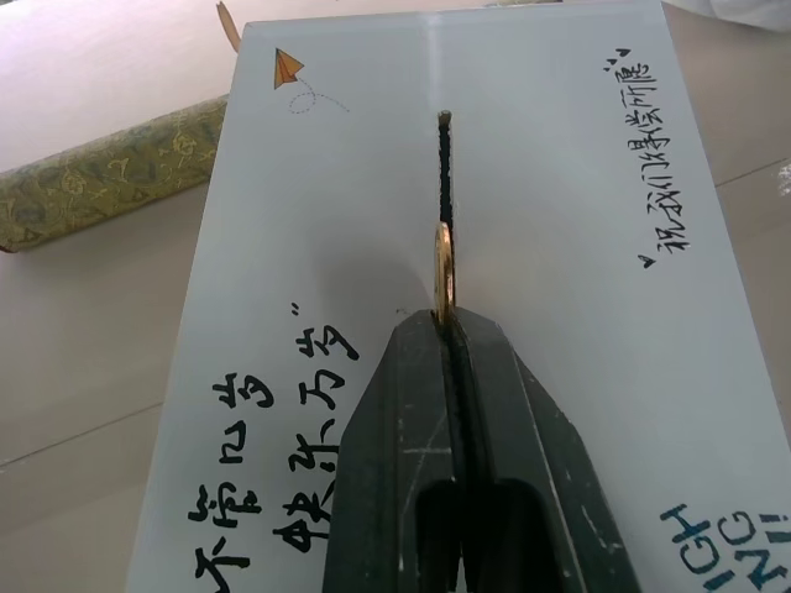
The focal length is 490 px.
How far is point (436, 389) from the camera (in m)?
0.070
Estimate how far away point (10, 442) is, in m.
0.221
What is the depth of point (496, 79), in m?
0.129
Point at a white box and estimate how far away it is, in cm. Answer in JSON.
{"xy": [545, 370], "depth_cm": 9.9}
